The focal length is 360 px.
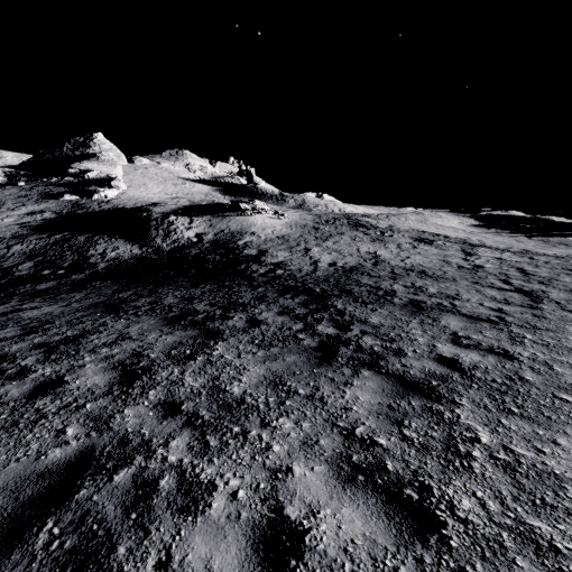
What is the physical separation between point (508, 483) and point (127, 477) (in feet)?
10.7

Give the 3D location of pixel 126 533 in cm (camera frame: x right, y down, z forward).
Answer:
(-113, 175, 246)

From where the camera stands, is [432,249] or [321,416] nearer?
[321,416]

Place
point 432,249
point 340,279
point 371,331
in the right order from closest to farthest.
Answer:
point 371,331
point 340,279
point 432,249

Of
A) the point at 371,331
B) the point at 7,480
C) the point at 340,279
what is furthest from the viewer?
the point at 340,279

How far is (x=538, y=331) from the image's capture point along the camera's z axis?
707cm

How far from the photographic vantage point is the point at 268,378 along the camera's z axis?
502 centimetres

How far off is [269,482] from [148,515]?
95 centimetres

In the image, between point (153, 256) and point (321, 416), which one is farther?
point (153, 256)

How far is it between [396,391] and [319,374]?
1.11m

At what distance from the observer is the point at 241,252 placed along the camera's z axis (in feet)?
73.3

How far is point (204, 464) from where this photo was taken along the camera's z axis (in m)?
3.18

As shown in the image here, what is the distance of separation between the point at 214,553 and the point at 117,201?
5105 cm

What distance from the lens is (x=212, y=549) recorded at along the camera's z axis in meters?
2.33

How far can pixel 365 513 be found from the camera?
2.63m

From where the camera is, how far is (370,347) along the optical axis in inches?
244

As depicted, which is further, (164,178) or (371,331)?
(164,178)

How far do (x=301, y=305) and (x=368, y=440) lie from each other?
242 inches

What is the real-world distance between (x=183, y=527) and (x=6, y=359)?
17.7 feet

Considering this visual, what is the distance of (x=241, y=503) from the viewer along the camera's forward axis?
2.73m

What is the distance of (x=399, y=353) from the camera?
5872mm

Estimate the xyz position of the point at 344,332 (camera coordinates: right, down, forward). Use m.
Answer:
(1.17, 0.94, 7.09)

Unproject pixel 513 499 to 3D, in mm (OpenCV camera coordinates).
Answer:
(1805, 1701, 2765)
